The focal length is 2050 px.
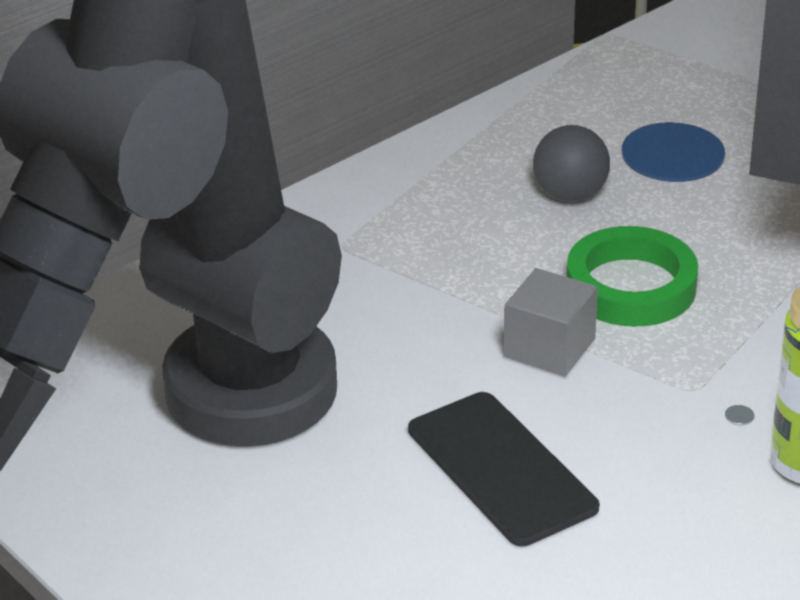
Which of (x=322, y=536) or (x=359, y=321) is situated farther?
(x=359, y=321)

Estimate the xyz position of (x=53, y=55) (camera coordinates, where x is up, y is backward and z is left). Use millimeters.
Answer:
(155, -1298, 219)

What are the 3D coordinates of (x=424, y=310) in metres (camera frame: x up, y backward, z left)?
(-0.009, -1.667, -0.020)

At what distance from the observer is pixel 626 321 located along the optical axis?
5.382 feet

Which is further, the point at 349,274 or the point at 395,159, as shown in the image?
the point at 395,159

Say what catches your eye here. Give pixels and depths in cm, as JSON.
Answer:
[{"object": "coin", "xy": [739, 415], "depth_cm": 155.2}, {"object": "phone", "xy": [503, 469], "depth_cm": 150.0}]

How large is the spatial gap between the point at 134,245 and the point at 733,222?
66.3 centimetres

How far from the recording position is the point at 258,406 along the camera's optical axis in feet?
4.989

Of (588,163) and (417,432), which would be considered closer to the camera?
(417,432)

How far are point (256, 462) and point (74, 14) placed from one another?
1.285ft

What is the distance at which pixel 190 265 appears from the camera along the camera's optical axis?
4.835ft

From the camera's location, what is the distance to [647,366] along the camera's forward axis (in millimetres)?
1602

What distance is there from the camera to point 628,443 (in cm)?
153.2

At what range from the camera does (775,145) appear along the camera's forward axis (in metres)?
1.553

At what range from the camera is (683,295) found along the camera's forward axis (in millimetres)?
1643

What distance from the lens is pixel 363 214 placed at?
1778mm

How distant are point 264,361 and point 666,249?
37.1 cm

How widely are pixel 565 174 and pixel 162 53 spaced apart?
1.777ft
